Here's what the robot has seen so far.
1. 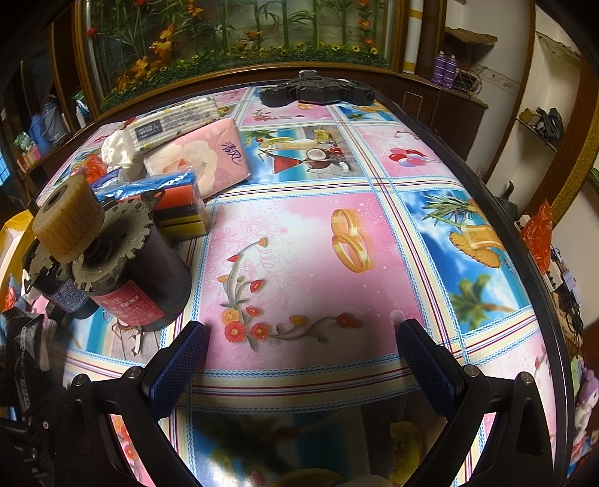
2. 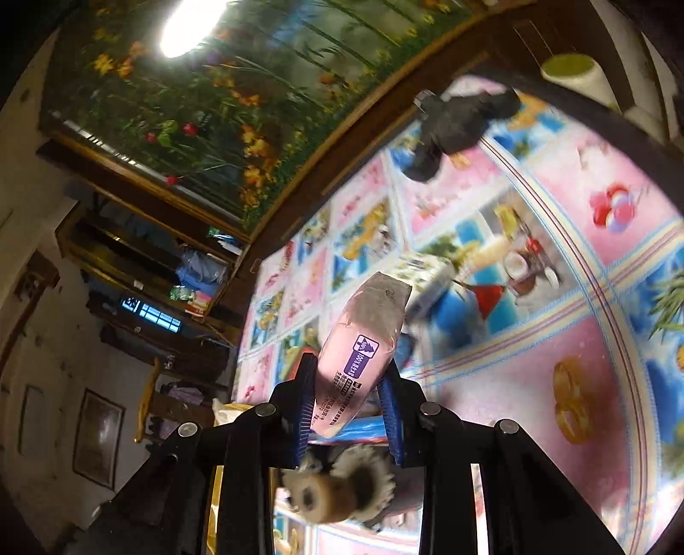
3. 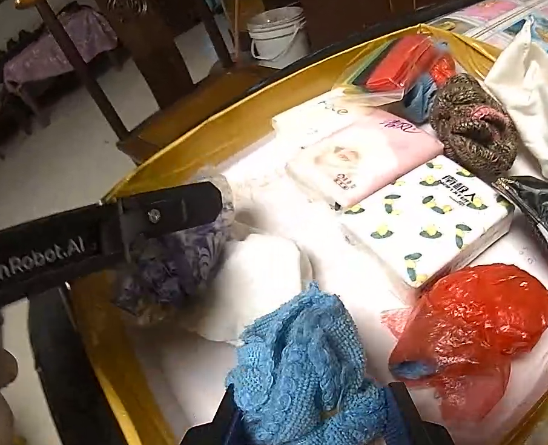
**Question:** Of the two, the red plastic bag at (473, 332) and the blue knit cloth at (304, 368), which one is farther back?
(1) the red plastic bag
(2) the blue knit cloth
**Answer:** (1)

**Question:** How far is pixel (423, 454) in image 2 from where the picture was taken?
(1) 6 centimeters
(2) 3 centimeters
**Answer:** (1)

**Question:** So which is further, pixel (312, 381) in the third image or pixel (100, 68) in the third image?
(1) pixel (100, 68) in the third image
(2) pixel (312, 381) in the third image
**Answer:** (1)

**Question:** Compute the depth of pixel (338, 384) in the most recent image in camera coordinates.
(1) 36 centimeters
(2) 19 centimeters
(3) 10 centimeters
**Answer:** (3)

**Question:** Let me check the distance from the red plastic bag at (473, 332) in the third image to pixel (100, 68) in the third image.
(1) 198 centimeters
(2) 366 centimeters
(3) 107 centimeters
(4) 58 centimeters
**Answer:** (2)

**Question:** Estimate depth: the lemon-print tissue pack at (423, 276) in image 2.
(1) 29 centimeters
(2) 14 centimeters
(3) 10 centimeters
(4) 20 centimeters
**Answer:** (4)

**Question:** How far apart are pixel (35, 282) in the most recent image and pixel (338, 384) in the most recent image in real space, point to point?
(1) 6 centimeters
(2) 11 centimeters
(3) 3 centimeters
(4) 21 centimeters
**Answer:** (2)

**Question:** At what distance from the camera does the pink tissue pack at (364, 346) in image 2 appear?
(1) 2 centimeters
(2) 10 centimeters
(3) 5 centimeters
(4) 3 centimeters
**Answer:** (2)

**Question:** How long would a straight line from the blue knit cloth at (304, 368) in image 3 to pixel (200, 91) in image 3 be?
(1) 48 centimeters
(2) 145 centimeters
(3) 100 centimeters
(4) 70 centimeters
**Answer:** (3)

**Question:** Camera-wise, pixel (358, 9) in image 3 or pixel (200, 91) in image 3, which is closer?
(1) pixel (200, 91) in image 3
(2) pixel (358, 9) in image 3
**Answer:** (1)

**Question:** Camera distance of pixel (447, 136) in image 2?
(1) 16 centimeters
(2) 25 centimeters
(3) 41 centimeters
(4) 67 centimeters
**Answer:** (2)

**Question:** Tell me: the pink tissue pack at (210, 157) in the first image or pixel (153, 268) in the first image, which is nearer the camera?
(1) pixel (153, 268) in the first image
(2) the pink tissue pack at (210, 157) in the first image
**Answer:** (1)

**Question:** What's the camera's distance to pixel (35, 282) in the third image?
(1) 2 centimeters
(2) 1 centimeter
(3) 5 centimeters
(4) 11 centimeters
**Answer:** (4)

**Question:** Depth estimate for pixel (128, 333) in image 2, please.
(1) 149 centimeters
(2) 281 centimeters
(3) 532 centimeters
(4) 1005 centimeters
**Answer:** (2)

